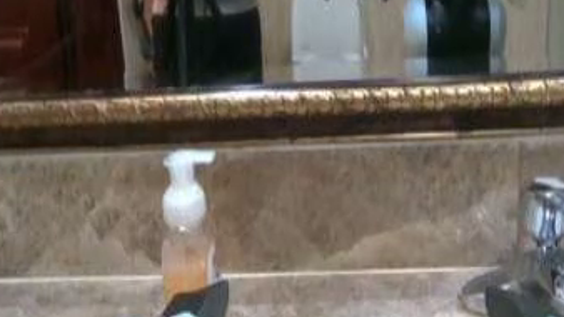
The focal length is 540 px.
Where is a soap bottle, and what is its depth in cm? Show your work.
Location: (187, 251)
Edges: (167, 226), (209, 226)
Apparent size = 209 − 167 = 42 px
Actual size ≈ 3.3 cm
Distance = focal length × actual size / apparent size = 540 × 3.3 / 42 = 42.4 cm
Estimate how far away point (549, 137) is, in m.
0.507
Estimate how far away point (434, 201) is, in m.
0.526
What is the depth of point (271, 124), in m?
0.516
